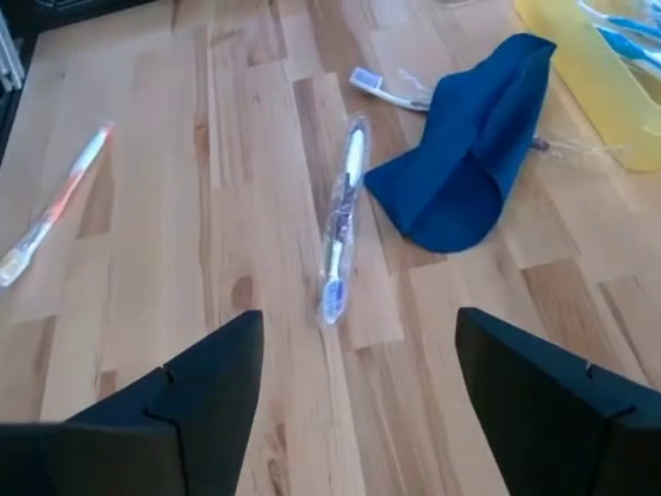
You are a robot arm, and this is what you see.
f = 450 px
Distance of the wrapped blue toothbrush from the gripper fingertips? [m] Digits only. 0.24
